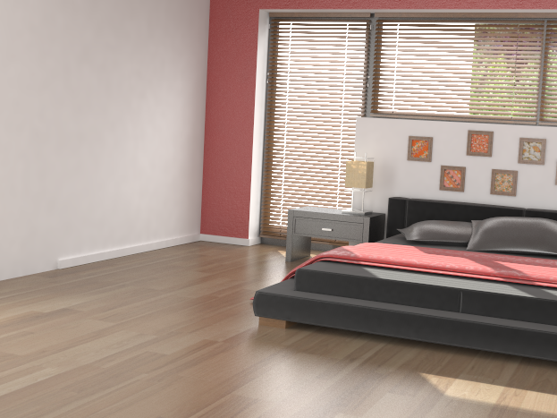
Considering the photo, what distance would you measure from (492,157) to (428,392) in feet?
10.6

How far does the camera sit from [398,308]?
13.2ft

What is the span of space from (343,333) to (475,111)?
2933 mm

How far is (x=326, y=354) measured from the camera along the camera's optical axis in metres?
3.82

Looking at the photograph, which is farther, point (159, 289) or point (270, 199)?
point (270, 199)

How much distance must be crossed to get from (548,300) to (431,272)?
0.72m

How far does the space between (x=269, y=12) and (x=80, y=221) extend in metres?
2.60

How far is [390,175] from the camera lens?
6.48 meters

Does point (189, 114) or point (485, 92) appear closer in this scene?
point (485, 92)

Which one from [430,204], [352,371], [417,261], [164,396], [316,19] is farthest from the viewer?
[316,19]

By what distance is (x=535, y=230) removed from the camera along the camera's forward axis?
5277 millimetres

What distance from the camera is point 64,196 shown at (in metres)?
5.71

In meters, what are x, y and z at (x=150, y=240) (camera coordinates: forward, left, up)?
(6.71, 1.06, -0.26)

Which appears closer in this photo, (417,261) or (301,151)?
(417,261)

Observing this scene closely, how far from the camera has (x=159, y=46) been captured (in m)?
6.57

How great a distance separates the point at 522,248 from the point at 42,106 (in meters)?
3.35

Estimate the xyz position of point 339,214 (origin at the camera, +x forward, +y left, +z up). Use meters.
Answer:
(6.23, -0.48, -0.04)

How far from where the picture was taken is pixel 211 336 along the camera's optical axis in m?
4.06

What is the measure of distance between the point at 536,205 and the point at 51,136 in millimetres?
3589

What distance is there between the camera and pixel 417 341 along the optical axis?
4.11 metres

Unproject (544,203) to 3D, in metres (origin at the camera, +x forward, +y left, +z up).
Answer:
(5.96, -2.04, 0.04)

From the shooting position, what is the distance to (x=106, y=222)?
616cm

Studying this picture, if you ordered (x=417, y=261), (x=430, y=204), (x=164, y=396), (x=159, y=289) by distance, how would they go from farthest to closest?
(x=430, y=204) > (x=159, y=289) > (x=417, y=261) > (x=164, y=396)
